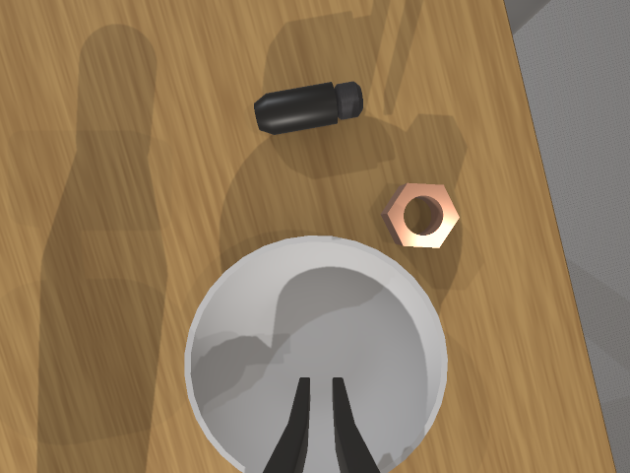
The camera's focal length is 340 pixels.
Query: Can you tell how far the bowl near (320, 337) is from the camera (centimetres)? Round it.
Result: 19 centimetres
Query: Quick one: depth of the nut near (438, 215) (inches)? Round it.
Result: 7 inches
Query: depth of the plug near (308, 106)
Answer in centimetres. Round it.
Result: 17 centimetres
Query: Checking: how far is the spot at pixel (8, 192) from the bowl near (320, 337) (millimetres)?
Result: 189 millimetres
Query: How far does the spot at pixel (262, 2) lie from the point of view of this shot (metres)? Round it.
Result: 0.18 metres
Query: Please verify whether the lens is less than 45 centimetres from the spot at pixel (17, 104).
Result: Yes
